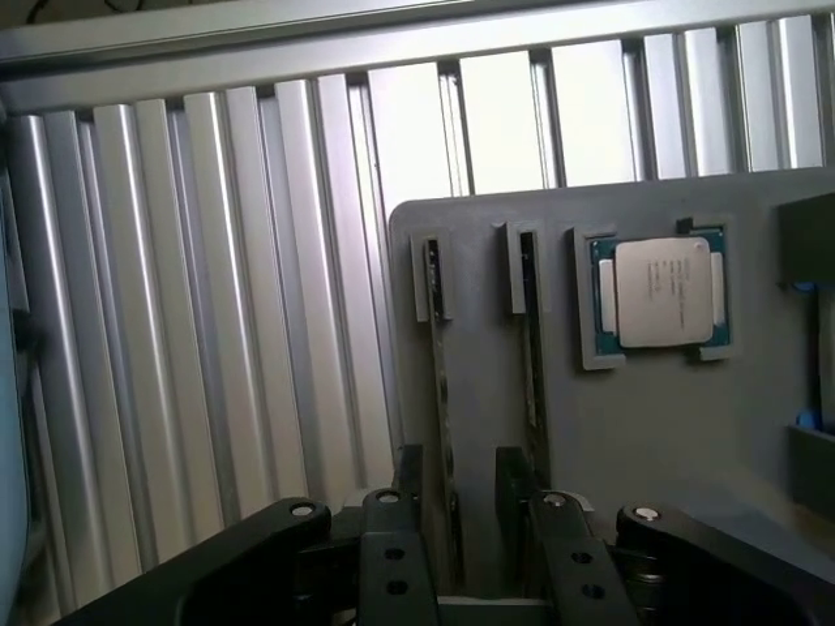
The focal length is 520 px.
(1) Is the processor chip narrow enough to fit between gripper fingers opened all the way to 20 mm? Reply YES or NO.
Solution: NO.
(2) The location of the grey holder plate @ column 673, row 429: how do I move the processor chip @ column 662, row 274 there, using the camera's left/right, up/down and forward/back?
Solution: 13 mm right, 64 mm down, 16 mm forward.
